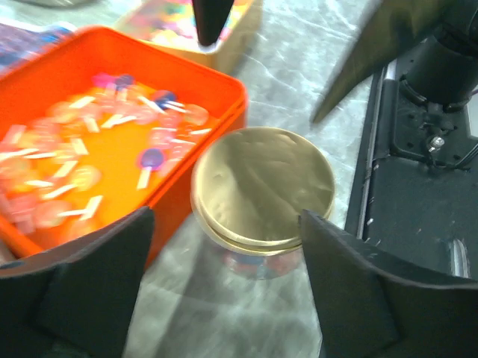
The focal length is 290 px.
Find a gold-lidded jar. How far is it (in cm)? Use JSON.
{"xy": [261, 174], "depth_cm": 17.3}
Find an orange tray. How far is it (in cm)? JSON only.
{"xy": [60, 74], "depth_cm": 27.9}
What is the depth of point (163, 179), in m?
0.181
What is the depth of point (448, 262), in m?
0.211
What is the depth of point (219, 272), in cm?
20.7
